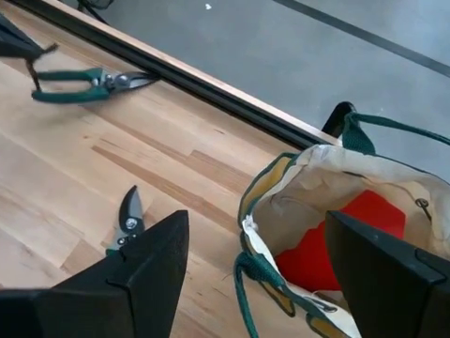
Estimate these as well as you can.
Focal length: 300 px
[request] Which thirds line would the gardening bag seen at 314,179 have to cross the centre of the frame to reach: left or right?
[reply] left
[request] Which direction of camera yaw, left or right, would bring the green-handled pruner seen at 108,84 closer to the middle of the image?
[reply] left
